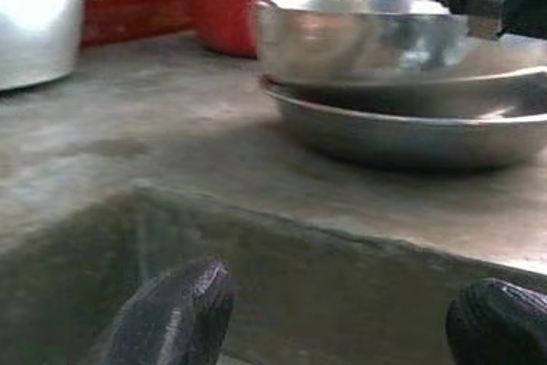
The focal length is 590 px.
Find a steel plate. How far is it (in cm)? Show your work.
Position in the image: (440, 123)
Opposite edges: (429, 84), (432, 170)
Size in the image = sqrt((432 - 429)^2 + (170 - 84)^2) = 86 px
Physical size ≈ 3.7 cm
Depth = focal length * physical size / size in the image = 590 * 3.7 / 86 = 25.4 cm
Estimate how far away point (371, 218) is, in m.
0.22
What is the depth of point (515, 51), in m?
0.26
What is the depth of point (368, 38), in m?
0.24
